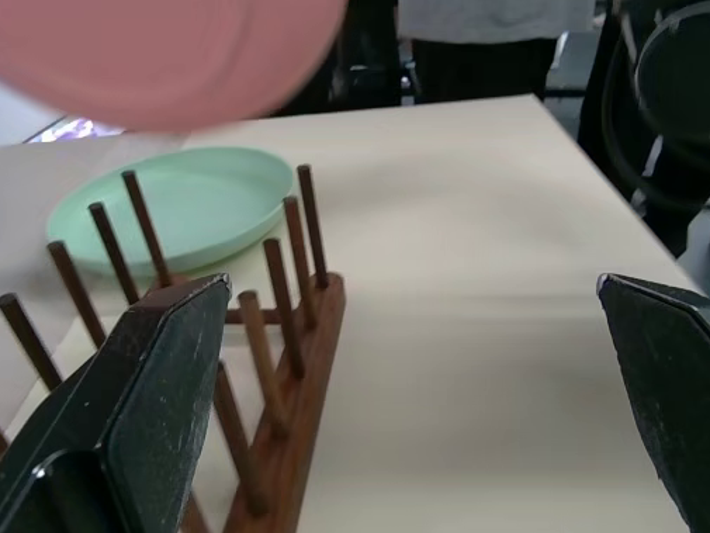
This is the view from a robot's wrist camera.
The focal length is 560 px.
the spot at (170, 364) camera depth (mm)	76
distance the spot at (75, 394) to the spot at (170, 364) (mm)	13
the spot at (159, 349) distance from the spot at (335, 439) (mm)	228
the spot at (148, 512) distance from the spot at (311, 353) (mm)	240
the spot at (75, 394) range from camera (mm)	66
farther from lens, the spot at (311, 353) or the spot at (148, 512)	spot at (311, 353)
